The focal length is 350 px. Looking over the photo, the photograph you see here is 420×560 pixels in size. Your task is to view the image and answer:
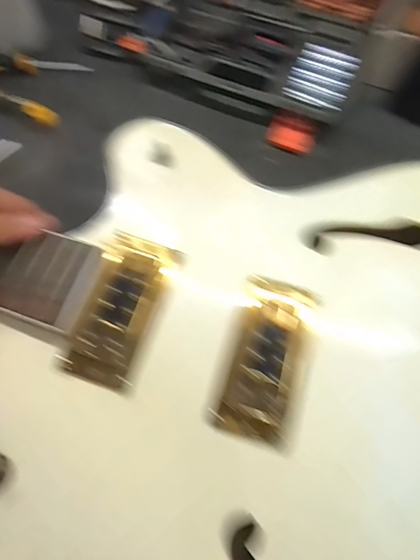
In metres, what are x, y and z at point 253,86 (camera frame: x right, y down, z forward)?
(0.050, -0.226, 0.406)

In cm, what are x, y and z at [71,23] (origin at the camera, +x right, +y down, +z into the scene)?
(-17.5, -32.4, 44.1)

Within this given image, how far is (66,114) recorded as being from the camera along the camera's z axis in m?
0.44

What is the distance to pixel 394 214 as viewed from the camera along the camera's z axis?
0.859 ft

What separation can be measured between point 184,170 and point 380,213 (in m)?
0.15

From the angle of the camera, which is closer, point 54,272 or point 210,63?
point 54,272

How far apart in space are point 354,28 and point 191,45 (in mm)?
222

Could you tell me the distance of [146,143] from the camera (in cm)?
26.1

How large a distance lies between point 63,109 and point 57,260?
31.8 centimetres

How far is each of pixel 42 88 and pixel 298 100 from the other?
314 mm

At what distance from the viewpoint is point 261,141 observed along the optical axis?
0.41 metres

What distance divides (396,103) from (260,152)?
0.574 feet

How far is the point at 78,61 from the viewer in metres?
0.43

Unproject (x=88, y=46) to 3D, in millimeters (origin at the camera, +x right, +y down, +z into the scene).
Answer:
(-150, -288, 430)

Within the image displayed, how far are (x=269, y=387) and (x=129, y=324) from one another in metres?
0.09

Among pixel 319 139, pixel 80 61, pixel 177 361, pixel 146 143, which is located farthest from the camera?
pixel 80 61

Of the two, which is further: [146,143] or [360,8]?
[360,8]

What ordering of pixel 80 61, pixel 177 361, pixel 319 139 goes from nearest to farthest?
pixel 177 361 → pixel 319 139 → pixel 80 61

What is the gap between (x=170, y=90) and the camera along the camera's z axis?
42.0cm

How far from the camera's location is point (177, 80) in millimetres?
412

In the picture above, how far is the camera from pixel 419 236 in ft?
0.81

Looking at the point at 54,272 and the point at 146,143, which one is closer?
the point at 54,272

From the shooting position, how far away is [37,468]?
19.3 cm
